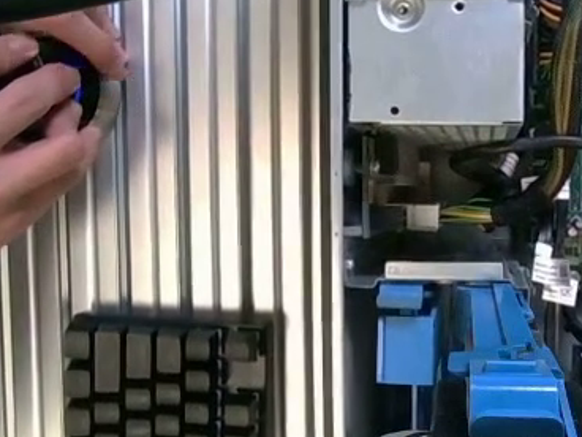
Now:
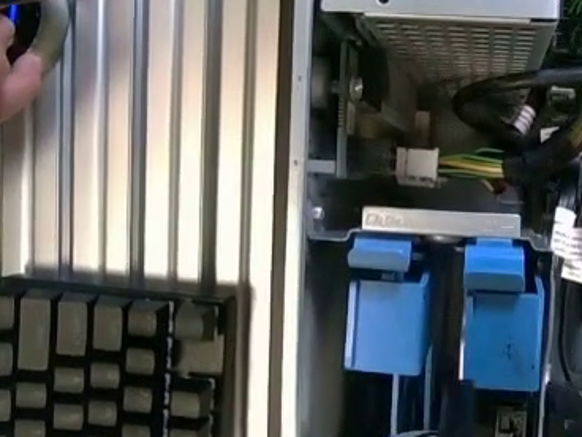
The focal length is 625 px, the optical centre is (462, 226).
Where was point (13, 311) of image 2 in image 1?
[88, 343]
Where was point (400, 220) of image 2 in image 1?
[414, 270]
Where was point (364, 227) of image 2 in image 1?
[387, 276]
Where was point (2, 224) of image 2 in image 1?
[70, 271]
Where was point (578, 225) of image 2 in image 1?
[554, 256]
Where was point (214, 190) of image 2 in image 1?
[249, 233]
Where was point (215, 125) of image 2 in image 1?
[248, 178]
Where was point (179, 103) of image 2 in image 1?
[217, 160]
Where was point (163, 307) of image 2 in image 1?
[214, 335]
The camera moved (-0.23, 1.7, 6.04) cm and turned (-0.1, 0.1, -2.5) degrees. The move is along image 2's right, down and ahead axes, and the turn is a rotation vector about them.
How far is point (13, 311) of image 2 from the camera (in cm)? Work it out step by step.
In image 1: (88, 343)
Lens distortion: too large to triangulate
Depth by eye ≈ 31.1 cm
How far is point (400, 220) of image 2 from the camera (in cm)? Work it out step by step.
In image 1: (414, 270)
Lens distortion: small
Corrected for the turn = (414, 270) rotated by (0.1, -0.1, 2.5) degrees = (411, 267)
Parallax in y = 267 - 220 = 47 px
Pixels from centre = 267 - 226 = 41 px
Depth = (focal length · move down - pixels from centre · move ahead) / parallax = (625 · 1.7 - 41 · 6.04) / 47 = (1062.5 - 247.64) / 47 = 814.86 / 47 = 17.3 cm
